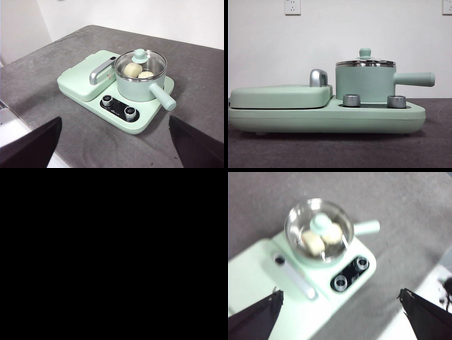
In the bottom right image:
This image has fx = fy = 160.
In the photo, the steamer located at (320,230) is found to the left of the gripper.
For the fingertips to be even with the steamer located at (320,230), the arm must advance 0.227 m.
